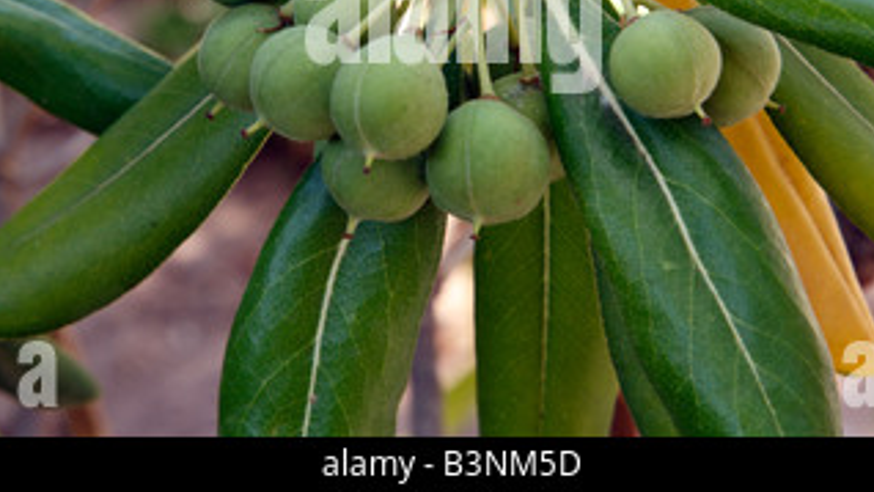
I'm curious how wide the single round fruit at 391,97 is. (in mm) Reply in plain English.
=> The single round fruit at 391,97 is approximately 13 millimeters in width.
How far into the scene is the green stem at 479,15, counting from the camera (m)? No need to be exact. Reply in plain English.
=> From the lens, the green stem at 479,15 is about 0.22 meters away.
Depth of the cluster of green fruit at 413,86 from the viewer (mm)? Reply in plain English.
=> In this image, the depth of the cluster of green fruit at 413,86 is roughly 202 millimeters.
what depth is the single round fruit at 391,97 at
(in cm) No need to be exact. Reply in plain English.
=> The single round fruit at 391,97 appears at a camera distance of 20 centimeters.
